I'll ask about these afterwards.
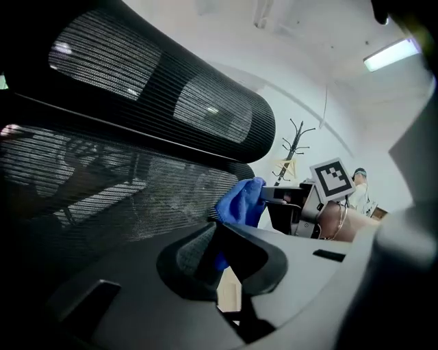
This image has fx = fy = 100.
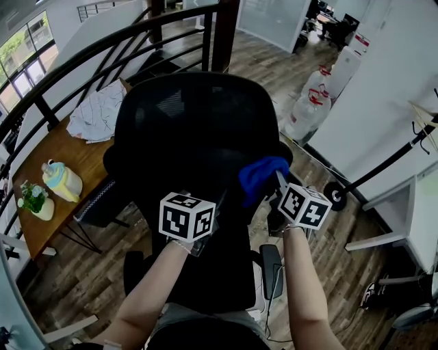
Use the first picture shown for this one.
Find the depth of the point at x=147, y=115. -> It's about 3.3 in away.
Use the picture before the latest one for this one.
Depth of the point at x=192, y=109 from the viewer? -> That's 4.5 in.
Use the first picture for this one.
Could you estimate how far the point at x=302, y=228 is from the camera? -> 5.5 in from the camera.
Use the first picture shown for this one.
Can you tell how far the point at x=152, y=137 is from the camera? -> About 3.8 in.
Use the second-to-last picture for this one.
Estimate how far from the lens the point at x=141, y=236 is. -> It's roughly 4.6 in from the lens.
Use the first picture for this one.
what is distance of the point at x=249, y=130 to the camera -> Depth: 6.3 in.
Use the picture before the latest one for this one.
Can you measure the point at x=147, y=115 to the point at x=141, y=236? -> Straight line: 6.3 in.
